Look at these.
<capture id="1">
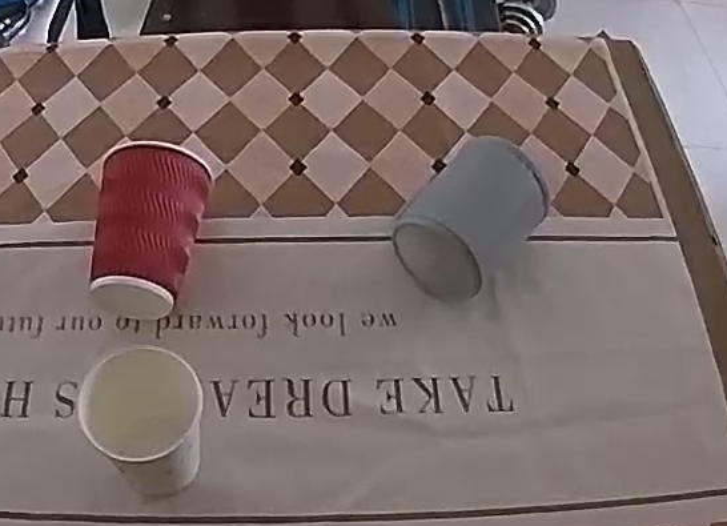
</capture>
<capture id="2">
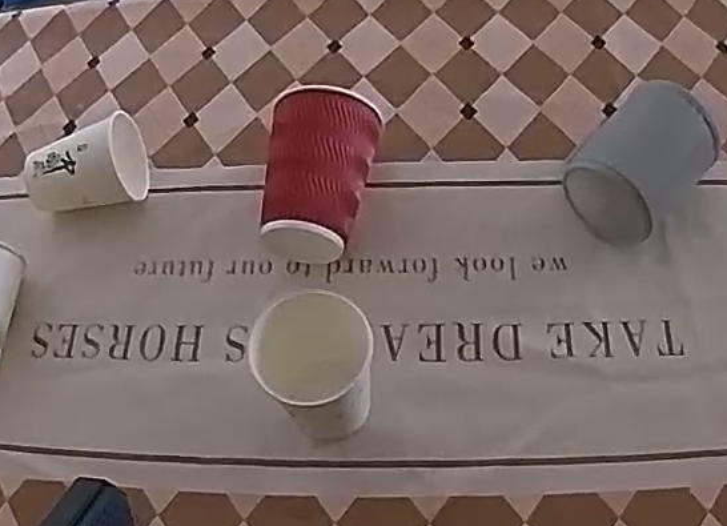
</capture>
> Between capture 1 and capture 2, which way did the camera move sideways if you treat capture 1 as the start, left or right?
left
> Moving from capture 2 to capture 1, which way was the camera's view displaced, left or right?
right
